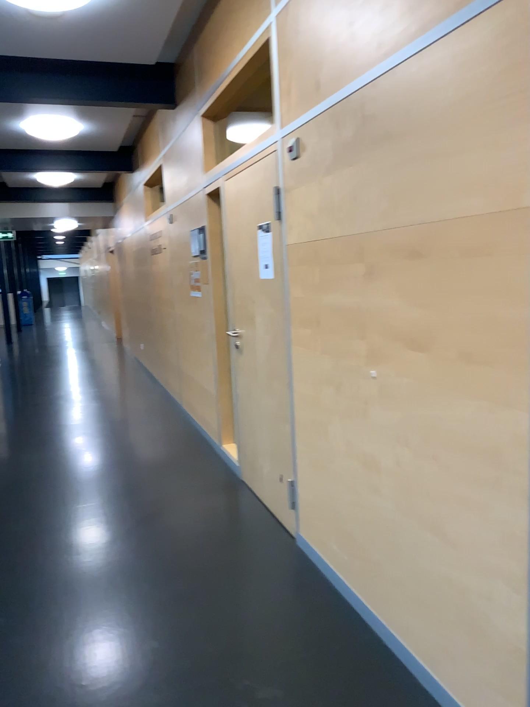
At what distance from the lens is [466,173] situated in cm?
156

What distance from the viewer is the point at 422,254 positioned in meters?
1.79

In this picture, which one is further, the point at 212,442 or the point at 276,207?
the point at 212,442

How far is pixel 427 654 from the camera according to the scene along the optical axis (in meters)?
1.98

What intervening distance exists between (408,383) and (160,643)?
4.64 feet

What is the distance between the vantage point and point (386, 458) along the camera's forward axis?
2111 mm

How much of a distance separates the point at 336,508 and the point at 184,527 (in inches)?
44.4

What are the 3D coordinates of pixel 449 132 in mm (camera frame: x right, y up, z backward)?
(512, 586, -1614)

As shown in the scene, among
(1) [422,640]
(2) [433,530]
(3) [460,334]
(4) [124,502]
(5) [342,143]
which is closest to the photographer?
(3) [460,334]

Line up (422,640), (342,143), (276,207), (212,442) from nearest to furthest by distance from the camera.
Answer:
(422,640), (342,143), (276,207), (212,442)

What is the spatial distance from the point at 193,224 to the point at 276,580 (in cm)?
290

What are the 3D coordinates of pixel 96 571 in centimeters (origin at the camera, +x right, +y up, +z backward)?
(-82, -111, -288)

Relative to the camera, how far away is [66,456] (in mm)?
4637

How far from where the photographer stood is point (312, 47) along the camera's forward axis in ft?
7.91

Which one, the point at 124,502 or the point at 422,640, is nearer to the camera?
the point at 422,640

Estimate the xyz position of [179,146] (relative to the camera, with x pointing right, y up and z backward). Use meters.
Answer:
(-0.68, 1.61, -4.73)

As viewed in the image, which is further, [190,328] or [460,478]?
[190,328]

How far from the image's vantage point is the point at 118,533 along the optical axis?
329cm

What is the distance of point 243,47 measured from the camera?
10.3 ft

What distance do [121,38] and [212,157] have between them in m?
0.97

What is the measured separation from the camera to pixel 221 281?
4.07m

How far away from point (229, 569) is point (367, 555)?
0.81m

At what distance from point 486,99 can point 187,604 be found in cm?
224
